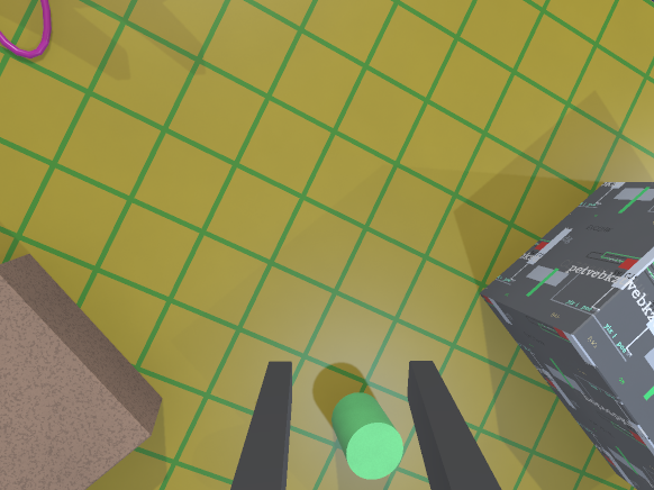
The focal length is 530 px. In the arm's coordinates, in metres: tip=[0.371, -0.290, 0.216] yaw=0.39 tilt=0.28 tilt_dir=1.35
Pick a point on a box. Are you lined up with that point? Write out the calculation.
Box: at (48, 387)
Spot straight below the gripper: (282, 267)
Offset right in the picture ≈ -0.122 m
Offset up in the picture ≈ -0.049 m
Picture right, in the arm's axes = (cos(yaw), sin(yaw)) = (cos(0.39), sin(0.39)) = (0.925, 0.380)
Picture up, in the arm's axes = (-sin(yaw), cos(yaw)) = (-0.380, 0.925)
Move = offset right × picture right + offset up × picture up = -0.122 × (0.925, 0.380) + (-0.049) × (-0.380, 0.925) = (-0.094, -0.092) m
Goal = tip + move = (0.371, -0.290) + (-0.094, -0.092) = (0.277, -0.382) m
Distance to move = √((-0.094)² + (-0.092)²) = 0.132 m
Lined up (within 0.02 m)? 0.132 ≥ 0.02, so no
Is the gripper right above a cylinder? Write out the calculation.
Cylinder: at (366, 436)
Spot straight below the gripper: (282, 267)
Offset right in the picture ≈ 0.045 m
Offset up in the picture ≈ -0.094 m
Picture right, in the arm's axes = (cos(yaw), sin(yaw)) = (cos(0.39), sin(0.39)) = (0.925, 0.380)
Picture up, in the arm's axes = (-sin(yaw), cos(yaw)) = (-0.380, 0.925)
Move = offset right × picture right + offset up × picture up = 0.045 × (0.925, 0.380) + (-0.094) × (-0.380, 0.925) = (0.077, -0.070) m
Goal = tip + move = (0.371, -0.290) + (0.077, -0.070) = (0.448, -0.360) m
Distance to move = √(0.077² + (-0.070)²) = 0.104 m
Lined up (within 0.02 m)? 0.104 ≥ 0.02, so no
